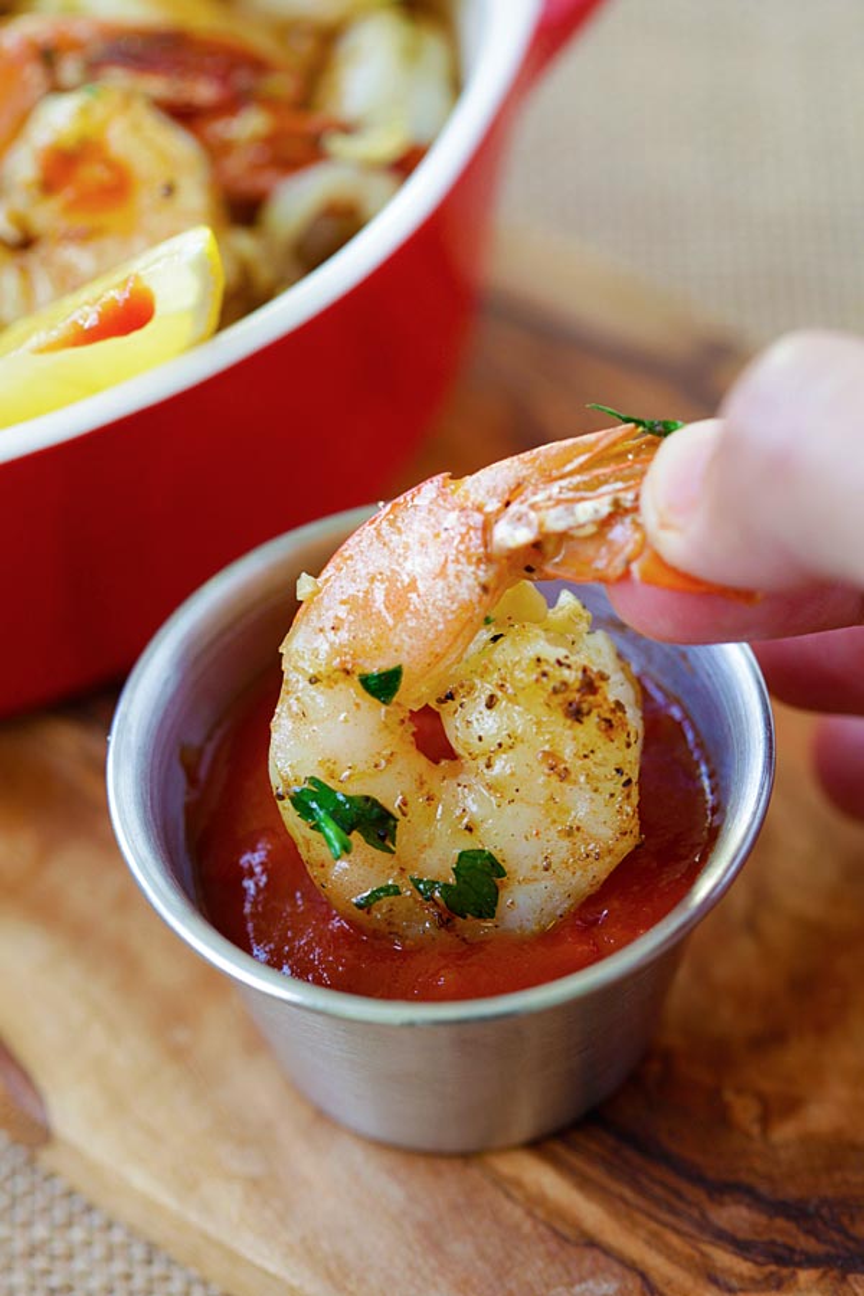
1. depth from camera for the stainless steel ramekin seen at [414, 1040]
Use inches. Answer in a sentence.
The stainless steel ramekin seen at [414, 1040] appears at a camera distance of 8.4 in.
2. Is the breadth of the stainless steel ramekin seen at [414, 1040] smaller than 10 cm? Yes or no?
Yes.
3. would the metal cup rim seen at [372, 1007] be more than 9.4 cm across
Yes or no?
No.
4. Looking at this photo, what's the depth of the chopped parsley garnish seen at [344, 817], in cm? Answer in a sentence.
The chopped parsley garnish seen at [344, 817] lies at roughly 21.5 cm from the camera.
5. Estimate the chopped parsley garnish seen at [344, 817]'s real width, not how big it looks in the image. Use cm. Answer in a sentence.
The width across the chopped parsley garnish seen at [344, 817] works out to 0.6 cm.
